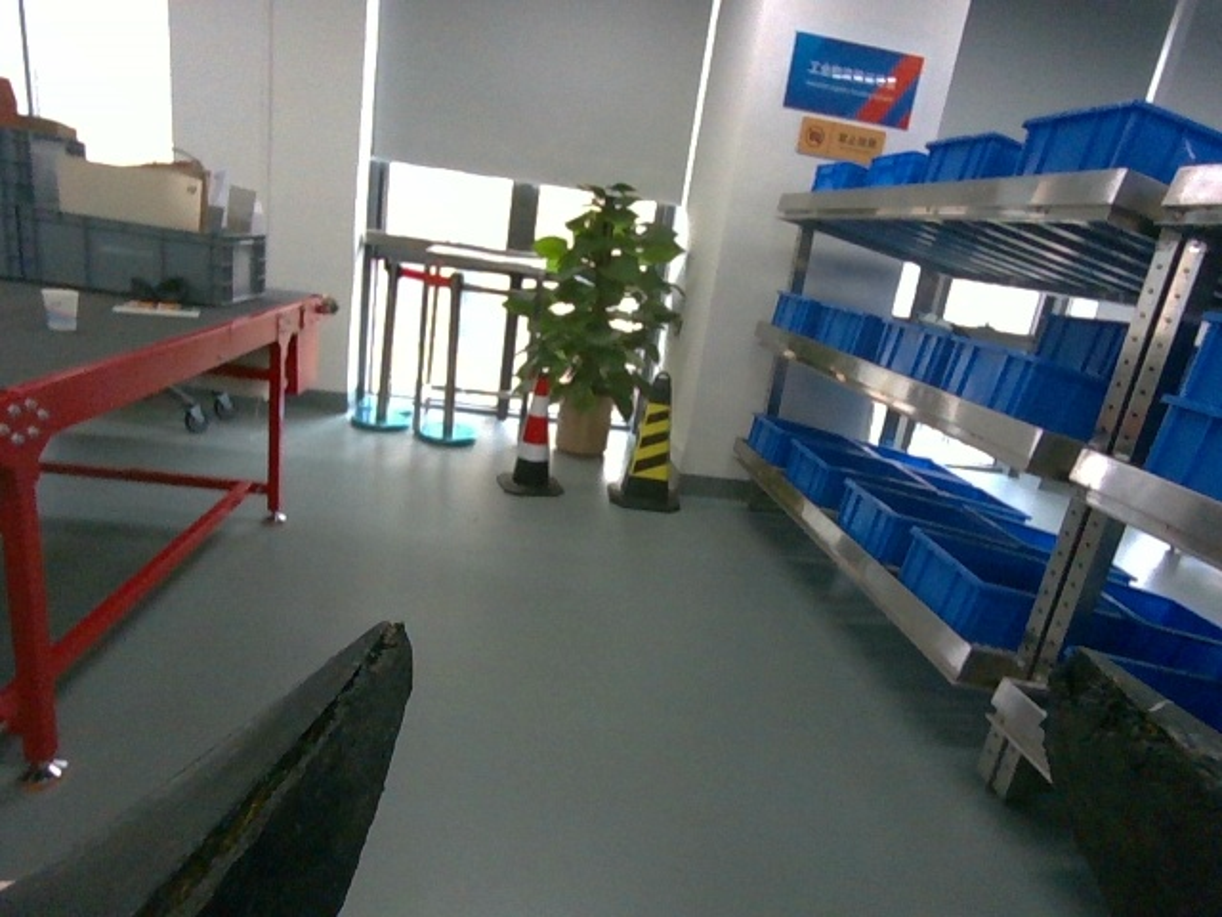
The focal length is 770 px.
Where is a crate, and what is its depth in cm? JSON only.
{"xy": [1142, 138], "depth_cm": 158.7}
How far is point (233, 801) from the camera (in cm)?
7.1
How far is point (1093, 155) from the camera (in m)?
1.66
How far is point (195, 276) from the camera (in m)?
2.39
